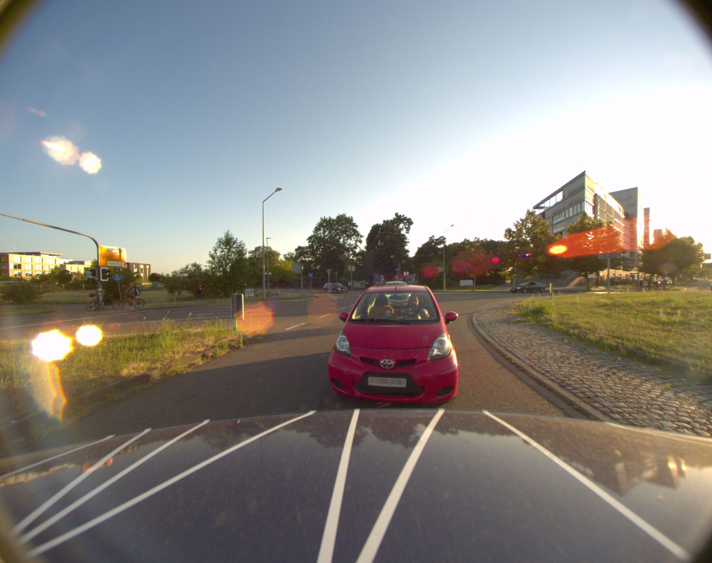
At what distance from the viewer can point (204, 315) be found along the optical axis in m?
14.6

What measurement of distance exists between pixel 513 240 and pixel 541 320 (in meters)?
40.8

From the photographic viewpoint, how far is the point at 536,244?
39.1 metres

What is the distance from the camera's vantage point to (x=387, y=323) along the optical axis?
468 cm

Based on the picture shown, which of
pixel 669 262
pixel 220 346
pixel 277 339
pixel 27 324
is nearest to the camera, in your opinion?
pixel 220 346

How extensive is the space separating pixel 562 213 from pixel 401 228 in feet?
200

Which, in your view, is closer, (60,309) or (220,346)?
(220,346)

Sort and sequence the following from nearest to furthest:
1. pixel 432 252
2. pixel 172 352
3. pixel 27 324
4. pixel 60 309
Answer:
pixel 172 352
pixel 27 324
pixel 60 309
pixel 432 252

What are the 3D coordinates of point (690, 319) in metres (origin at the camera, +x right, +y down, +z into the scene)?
(9.74, 1.02, 7.31)

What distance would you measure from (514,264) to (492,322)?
38190mm

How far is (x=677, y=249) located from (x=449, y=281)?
138 feet

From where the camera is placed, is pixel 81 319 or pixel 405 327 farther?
pixel 81 319

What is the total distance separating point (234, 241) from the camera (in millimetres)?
29522

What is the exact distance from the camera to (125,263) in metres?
19.4

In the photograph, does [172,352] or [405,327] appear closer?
[405,327]

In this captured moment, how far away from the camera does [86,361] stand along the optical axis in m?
5.01

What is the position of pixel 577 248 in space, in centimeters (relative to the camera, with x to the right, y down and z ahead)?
(3521, -570, 4003)

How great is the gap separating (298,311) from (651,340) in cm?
1386

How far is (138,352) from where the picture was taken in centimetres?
559

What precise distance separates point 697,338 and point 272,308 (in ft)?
59.7

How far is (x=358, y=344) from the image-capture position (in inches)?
127

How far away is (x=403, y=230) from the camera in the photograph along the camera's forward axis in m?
49.8

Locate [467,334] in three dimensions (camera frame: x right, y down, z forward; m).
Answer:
(3.33, 1.51, 7.58)
